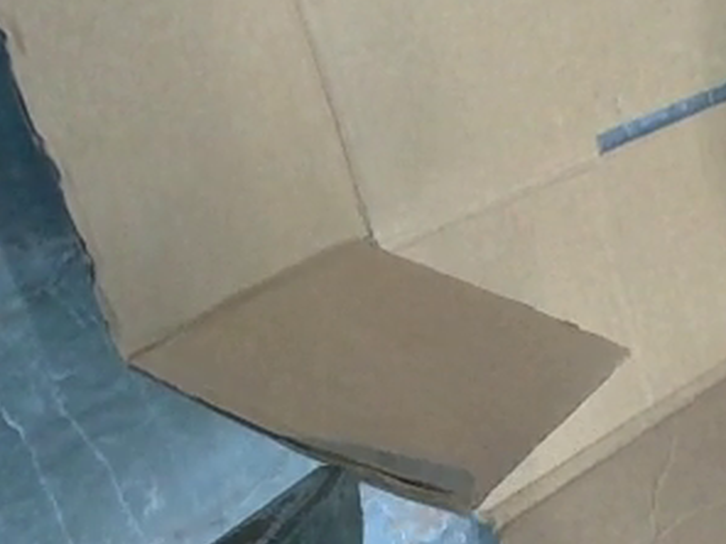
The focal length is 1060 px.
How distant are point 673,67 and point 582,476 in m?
0.098

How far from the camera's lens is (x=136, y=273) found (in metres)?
0.186

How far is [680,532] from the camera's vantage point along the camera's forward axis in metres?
0.225

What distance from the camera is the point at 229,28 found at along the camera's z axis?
0.635 ft

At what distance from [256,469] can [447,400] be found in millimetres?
54

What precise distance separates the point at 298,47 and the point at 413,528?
95 millimetres

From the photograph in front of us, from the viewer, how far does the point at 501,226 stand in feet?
0.725

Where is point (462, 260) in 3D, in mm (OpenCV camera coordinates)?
(21, -2, 216)

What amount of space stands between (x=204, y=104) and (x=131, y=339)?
42 millimetres

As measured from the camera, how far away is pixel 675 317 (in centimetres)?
24.5

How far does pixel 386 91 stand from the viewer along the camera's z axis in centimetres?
20.8

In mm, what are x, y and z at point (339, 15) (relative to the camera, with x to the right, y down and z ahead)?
(-3, -47, 203)

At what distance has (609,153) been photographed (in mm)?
234

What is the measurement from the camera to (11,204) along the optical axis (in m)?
0.178

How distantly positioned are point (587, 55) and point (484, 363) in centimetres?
9.5

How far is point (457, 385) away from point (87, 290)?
2.51 inches

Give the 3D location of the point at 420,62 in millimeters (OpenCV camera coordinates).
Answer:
(12, -40, 211)

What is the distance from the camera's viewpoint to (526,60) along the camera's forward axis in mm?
223
